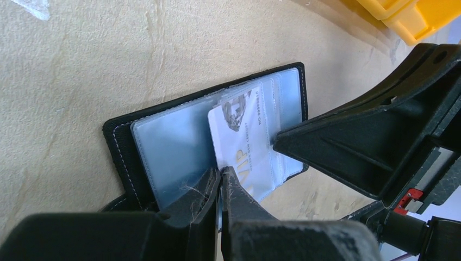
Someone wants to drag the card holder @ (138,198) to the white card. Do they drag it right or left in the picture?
Right
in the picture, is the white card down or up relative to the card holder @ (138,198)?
Up
